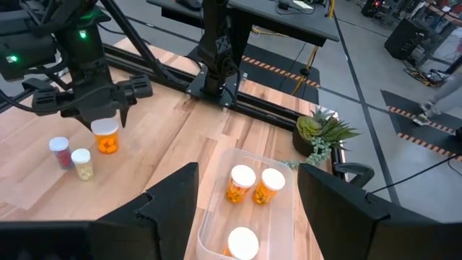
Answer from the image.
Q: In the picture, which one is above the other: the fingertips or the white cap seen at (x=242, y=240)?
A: The fingertips
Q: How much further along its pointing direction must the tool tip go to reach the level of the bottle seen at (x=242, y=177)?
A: 10.5 inches
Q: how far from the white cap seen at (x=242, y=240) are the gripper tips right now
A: 10.6 inches
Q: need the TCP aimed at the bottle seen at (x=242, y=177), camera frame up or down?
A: Down
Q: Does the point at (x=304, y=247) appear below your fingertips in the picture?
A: Yes
